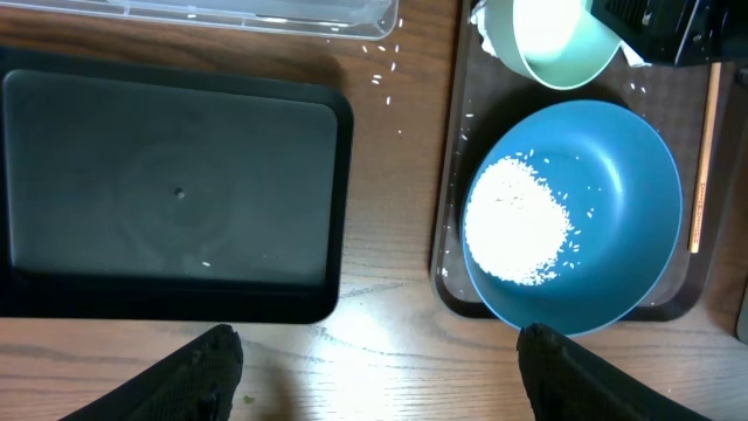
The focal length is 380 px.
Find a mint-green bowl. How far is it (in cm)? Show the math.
Location: (554, 45)
Edge pixels: (493, 45), (620, 45)
Span in the image = 620 - 493 = 127 px
Physical span ~ 10.1 cm
Distance = focal length * physical span / span in the image = 380 * 10.1 / 127 = 30.2 cm
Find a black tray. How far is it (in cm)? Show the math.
Location: (175, 173)
Edge pixels: (171, 318), (176, 70)
Span in the image = sqrt((176 - 171)**2 + (318 - 70)**2) = 248 px
Physical span ~ 18.7 cm
Distance = focal length * physical span / span in the image = 380 * 18.7 / 248 = 28.7 cm
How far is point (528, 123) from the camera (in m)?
0.301
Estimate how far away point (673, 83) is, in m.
0.356
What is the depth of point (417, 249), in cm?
34.7
